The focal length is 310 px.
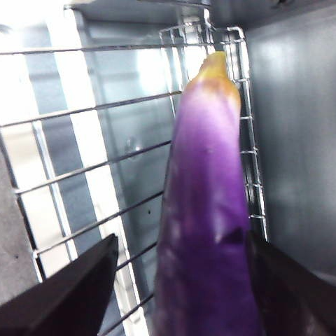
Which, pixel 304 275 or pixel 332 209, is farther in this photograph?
pixel 332 209

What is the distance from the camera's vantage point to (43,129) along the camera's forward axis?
0.186 metres

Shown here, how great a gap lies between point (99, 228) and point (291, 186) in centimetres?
15.9

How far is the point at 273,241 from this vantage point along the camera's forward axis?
0.287 meters

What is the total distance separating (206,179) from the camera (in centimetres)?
12.4

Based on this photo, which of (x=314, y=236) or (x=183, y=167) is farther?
(x=314, y=236)

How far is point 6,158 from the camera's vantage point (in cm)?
16.8

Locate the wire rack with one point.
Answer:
[78, 175]

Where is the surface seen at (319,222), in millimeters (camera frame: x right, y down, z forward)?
(125, 45, 258)

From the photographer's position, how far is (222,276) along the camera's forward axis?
0.115 meters

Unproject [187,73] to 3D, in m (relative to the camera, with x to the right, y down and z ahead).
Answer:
(0.015, -0.075, 0.249)

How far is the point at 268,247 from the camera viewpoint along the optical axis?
103 mm

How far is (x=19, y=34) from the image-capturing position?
17.5 centimetres

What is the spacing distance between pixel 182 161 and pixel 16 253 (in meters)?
0.112

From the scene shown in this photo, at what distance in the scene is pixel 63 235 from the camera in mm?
196

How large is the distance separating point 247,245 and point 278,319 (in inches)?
1.20

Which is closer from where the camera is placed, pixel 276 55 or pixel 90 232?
pixel 90 232

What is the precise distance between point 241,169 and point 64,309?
0.084 meters
